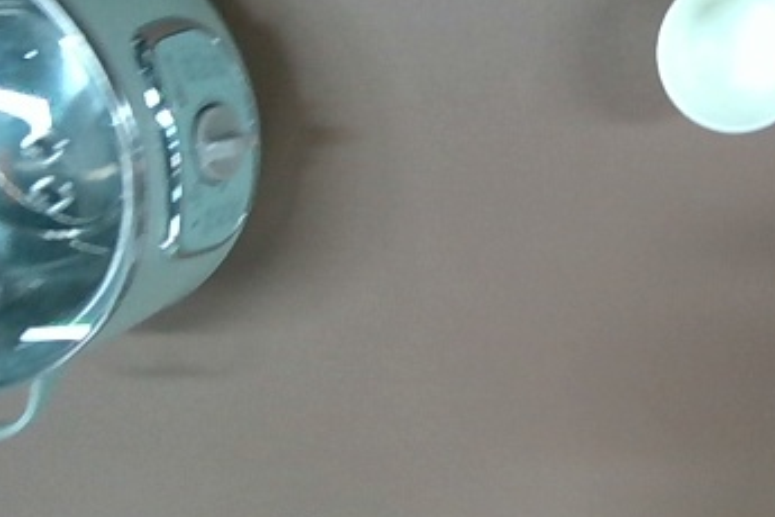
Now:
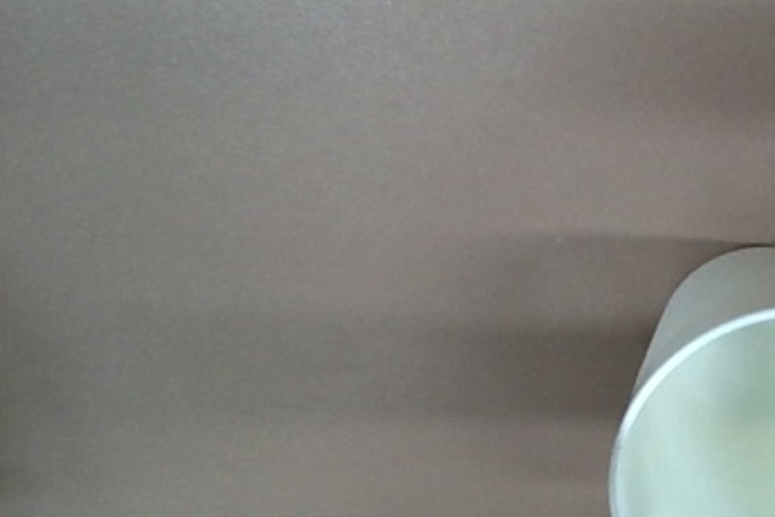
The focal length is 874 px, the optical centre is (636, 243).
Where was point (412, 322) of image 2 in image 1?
[555, 39]
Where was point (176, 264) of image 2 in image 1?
[438, 13]
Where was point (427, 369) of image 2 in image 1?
[563, 65]
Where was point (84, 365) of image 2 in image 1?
[390, 70]
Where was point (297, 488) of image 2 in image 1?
[495, 134]
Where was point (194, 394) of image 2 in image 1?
[445, 83]
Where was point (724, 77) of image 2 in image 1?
out of view
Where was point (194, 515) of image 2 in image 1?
[442, 152]
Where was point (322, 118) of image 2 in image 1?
out of view
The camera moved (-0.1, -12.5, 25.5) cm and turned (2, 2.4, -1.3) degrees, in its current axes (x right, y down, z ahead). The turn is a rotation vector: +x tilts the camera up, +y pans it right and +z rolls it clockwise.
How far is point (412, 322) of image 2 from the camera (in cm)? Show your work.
Match in image 1: (555, 39)
Lens distortion: small
Corrected for the turn = (555, 39) rotated by (-2, -2.4, 1.3) degrees = (523, 68)
Parallax in y = 68 - 322 = -254 px
Pixels from centre = 68 - 243 = -175 px
Depth = (focal length * move down - pixels from centre * move ahead) / parallax = (874 * (-12.5) - (-175) * 25.5) / (-254) = (-10925 - (-4462.5)) / (-254) = -6462.5 / (-254) = 25.4 cm
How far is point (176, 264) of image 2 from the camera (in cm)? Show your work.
Match in image 1: (438, 13)
Lens distortion: small
Corrected for the turn = (438, 13) rotated by (-2, -2.4, 1.3) degrees = (406, 38)
Parallax in x = 406 - 176 = 230 px
Pixels from centre = 406 - 636 = -230 px
Depth = (focal length * move right - pixels from centre * move ahead) / parallax = (874 * (-0.1) - (-230) * 25.5) / 230 = (-87.4 - (-5865)) / 230 = 5777.6 / 230 = 25.1 cm
